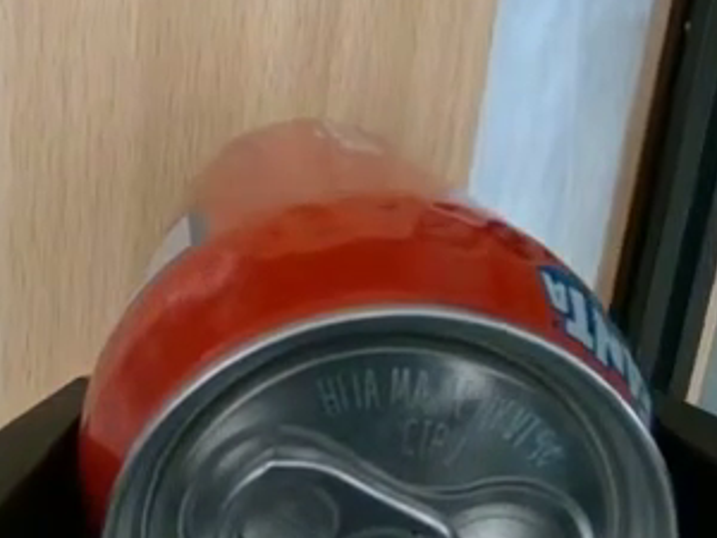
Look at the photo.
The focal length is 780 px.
> Which one is farther, camera-wise: the red can seen at (383, 491) or pixel (1, 96)? Reply in plain English.
It would be pixel (1, 96).
> Which one is farther, camera-wise: pixel (622, 278) or pixel (1, 10)? Reply in plain English.
It would be pixel (622, 278).
> Which one is farther, camera-wise: pixel (192, 534) or pixel (639, 242)? Reply in plain English.
It would be pixel (639, 242).
> Has pixel (185, 443) got more than 0.047 metres of space between it and the camera? Return a boolean.
True
> what is distance of pixel (584, 362) to the camera
Roughly is fine. Reply in plain English.
Pixel (584, 362) sits about 0.07 metres away.
> How far is pixel (192, 534) away from the red can seen at (383, 491)? Roughly is fine. Reply in plain English.
My estimate is 0.02 metres.
> How far is it from pixel (1, 10) over to pixel (185, 443)? Roughly is fine. Reply in plain English.
It's about 0.14 metres.
